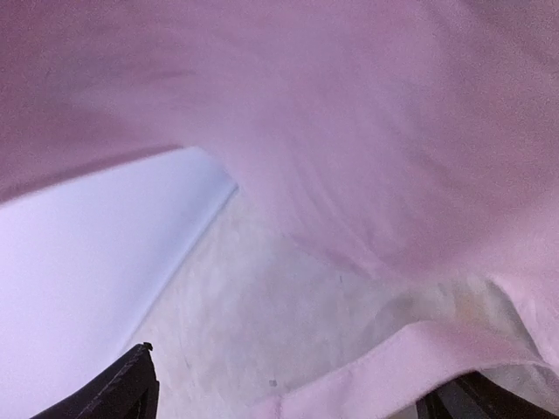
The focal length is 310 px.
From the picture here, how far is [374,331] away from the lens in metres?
0.132

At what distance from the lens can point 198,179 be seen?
0.979 ft

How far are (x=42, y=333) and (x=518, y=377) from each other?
42.7 centimetres

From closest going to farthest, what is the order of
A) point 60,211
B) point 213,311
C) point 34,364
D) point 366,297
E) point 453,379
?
1. point 453,379
2. point 366,297
3. point 213,311
4. point 60,211
5. point 34,364

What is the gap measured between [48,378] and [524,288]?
0.502 metres

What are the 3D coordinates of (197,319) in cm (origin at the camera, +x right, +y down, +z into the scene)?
(-6.3, 8.3, 22.0)

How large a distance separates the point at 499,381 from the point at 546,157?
0.102 metres

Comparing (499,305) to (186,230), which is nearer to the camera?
(499,305)

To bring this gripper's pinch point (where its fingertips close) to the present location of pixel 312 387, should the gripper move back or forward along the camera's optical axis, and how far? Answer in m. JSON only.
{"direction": "forward", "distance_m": 0.041}

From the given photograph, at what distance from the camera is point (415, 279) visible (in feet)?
0.432

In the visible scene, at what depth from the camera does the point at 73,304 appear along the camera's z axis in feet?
0.917

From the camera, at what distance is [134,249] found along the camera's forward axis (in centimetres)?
29.4

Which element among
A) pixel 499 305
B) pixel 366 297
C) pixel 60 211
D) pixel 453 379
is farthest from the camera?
pixel 60 211

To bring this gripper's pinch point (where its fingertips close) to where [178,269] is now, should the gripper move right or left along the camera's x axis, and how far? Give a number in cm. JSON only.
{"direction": "left", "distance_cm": 9.6}

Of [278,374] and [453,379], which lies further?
[278,374]

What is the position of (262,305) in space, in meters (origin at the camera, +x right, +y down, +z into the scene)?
(-0.011, 0.059, 0.185)

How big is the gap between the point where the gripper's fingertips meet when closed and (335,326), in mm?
59

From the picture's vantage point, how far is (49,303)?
26.4cm

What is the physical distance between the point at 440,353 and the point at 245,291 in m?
0.142

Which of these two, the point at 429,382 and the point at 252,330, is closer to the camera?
the point at 429,382

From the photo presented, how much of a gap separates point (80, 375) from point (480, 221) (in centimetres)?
46.6

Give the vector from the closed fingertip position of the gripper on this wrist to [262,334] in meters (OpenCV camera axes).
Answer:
(-0.012, 0.023, 0.079)

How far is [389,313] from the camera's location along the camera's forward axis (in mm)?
131

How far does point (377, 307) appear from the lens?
0.137 meters

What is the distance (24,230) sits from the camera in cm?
22.7

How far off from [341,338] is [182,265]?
17.9cm

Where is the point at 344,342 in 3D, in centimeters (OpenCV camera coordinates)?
(3.1, 6.4, 13.9)
